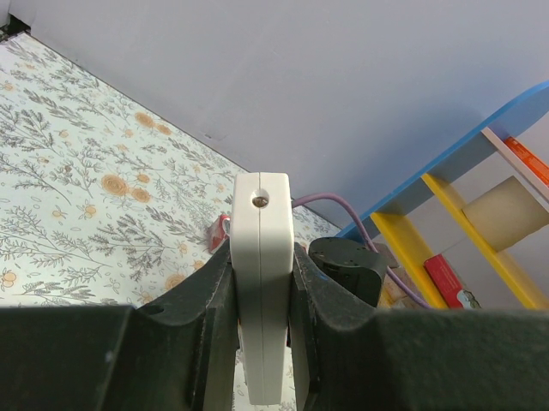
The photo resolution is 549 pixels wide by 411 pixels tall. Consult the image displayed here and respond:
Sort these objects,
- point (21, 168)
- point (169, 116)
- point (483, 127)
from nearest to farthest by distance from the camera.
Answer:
point (21, 168) < point (483, 127) < point (169, 116)

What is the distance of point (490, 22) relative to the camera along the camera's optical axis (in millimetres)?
624

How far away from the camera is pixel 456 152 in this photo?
63.6 centimetres

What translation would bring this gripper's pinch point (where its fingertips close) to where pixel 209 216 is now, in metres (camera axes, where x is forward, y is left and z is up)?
(0.448, 0.102, 0.005)

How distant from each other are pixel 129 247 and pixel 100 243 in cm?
3.7

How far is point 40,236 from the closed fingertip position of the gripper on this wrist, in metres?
0.349

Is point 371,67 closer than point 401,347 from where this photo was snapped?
No

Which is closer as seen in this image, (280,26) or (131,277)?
(131,277)

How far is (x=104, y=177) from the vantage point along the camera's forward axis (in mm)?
496

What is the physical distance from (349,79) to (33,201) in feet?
1.935

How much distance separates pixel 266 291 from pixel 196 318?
0.050 meters

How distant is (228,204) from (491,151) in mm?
565

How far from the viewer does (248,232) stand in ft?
0.323

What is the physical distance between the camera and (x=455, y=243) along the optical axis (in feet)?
3.274

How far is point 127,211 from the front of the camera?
1.593 feet

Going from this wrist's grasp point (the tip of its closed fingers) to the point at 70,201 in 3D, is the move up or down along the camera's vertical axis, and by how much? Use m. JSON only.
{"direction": "up", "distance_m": 0.027}

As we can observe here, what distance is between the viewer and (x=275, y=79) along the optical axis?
2.235 ft

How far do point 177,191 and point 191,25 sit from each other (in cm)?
30.8

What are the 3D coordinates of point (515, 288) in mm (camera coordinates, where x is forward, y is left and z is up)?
(558, -416, -135)

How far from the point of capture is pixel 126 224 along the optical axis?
1.543 feet

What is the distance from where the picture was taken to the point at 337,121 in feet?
2.449

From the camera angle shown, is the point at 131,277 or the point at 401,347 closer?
the point at 401,347

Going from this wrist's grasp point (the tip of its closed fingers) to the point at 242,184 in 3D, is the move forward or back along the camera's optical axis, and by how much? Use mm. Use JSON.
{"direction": "back", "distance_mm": 37}

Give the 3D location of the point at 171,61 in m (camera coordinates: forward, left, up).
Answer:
(0.650, 0.188, 0.287)

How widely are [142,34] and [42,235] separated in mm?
425

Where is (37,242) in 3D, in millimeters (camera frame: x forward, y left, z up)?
(375, 260, -39)

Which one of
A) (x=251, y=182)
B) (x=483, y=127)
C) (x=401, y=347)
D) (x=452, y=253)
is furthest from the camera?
(x=452, y=253)
